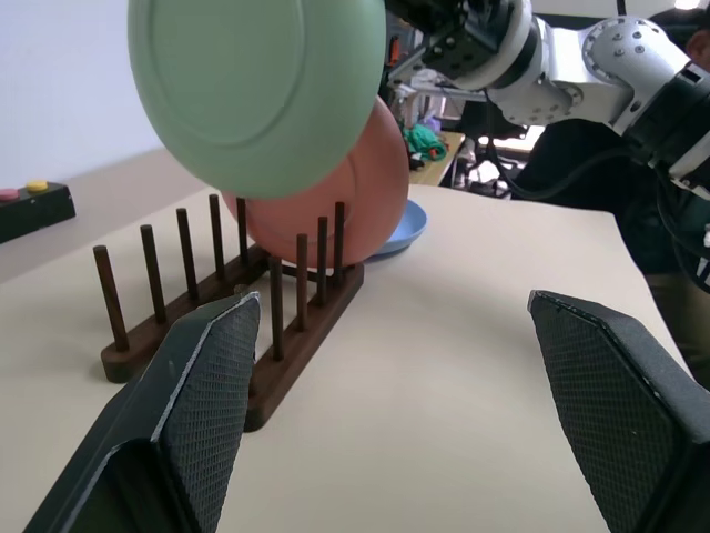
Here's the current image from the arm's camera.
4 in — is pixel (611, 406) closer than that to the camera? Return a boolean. true
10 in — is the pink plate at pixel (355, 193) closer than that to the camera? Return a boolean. false
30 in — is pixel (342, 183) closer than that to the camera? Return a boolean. true
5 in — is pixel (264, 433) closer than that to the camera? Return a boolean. false
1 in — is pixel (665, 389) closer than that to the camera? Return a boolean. false
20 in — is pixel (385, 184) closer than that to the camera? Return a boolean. true
